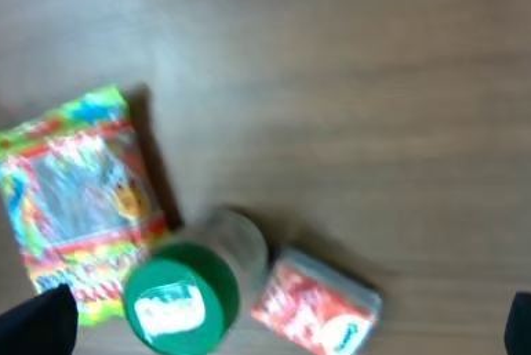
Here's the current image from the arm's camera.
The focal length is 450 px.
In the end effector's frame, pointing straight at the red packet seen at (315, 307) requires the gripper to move down.
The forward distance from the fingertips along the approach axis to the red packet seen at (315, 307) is 145mm.
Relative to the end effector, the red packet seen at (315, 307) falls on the right.
